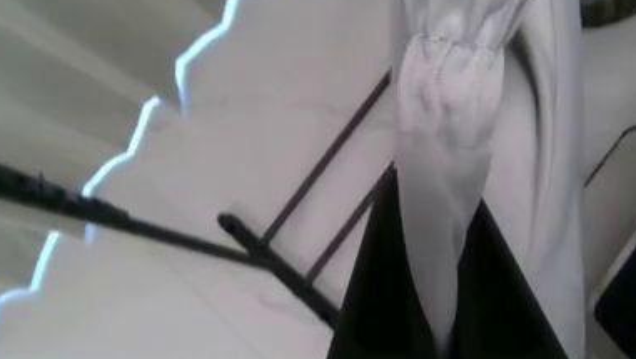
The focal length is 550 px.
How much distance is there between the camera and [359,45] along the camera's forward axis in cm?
128.5

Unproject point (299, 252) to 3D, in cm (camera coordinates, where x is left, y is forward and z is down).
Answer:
(3.6, 118.2, 15.9)

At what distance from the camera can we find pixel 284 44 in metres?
1.38

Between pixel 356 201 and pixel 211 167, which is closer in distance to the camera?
pixel 356 201

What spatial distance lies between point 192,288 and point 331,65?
1.986 ft

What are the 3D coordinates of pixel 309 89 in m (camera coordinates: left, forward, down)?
(0.016, 1.306, -0.212)

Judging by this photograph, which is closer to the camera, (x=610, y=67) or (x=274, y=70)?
(x=610, y=67)

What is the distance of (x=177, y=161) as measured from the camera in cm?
140.1

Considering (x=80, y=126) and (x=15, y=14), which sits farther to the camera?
(x=80, y=126)

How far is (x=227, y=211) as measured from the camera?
1295mm

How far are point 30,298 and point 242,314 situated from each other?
24.53 inches

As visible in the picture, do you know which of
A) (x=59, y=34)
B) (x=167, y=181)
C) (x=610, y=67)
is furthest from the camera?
(x=167, y=181)

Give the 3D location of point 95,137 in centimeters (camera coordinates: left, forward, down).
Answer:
(54.0, 140.2, -10.1)

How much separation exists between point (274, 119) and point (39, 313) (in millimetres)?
771

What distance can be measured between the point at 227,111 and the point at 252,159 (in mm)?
159

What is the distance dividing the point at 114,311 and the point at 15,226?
11.83 inches

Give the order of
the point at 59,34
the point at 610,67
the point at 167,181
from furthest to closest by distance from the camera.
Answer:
the point at 167,181 → the point at 59,34 → the point at 610,67

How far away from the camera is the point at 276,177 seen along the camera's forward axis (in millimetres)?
1268

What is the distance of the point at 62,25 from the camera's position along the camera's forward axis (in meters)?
1.20

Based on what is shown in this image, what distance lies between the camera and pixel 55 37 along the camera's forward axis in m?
1.21

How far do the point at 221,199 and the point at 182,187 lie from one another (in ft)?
0.39

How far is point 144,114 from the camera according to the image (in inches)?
57.84

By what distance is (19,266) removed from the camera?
1.44m
